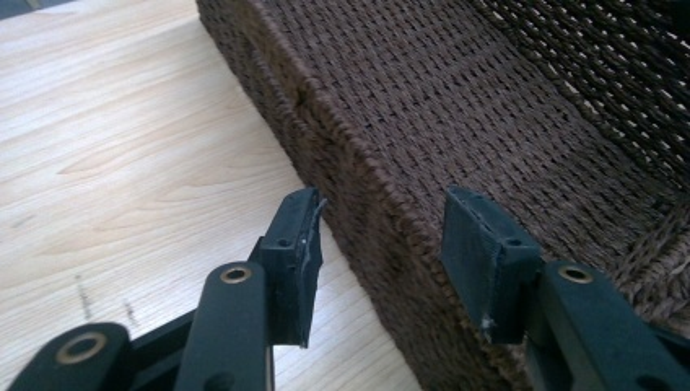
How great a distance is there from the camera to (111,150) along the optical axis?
0.26m

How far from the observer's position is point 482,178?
0.26m

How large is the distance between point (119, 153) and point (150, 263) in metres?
0.09

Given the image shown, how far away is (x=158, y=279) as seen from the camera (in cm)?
21.8

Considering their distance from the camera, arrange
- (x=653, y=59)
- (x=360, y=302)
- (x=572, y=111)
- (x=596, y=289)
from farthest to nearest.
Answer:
(x=572, y=111)
(x=653, y=59)
(x=360, y=302)
(x=596, y=289)

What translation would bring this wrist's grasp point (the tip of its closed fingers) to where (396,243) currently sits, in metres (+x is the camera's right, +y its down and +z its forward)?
(0.013, 0.014, 0.042)

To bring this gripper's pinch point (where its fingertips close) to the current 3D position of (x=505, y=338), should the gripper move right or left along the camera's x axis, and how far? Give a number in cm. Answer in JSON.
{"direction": "right", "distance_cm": 2.6}

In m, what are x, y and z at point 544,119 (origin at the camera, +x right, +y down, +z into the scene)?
(0.164, -0.063, 0.289)

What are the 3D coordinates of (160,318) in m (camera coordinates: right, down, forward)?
(-0.110, 0.073, 0.208)

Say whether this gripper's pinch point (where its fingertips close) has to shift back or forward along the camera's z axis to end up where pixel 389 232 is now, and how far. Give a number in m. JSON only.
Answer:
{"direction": "forward", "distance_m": 0.043}

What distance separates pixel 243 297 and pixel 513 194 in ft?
0.79

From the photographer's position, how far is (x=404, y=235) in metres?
0.14

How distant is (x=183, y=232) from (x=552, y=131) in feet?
0.95

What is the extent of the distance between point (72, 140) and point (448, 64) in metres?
0.31

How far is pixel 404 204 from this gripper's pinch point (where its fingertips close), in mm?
31

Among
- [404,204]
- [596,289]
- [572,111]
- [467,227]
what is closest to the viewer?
[596,289]

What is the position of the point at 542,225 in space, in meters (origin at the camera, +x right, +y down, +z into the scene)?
(0.138, 0.021, 0.246)

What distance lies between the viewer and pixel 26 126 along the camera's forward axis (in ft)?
0.85

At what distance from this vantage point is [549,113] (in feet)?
0.96

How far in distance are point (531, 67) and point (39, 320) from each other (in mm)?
407

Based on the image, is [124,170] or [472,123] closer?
[124,170]

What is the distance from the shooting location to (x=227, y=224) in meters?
0.24

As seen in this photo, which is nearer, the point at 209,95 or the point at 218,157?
the point at 218,157

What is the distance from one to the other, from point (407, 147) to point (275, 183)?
102 mm

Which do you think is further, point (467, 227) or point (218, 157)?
point (218, 157)

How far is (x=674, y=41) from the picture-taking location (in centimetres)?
23.4

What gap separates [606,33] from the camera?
26.3 cm
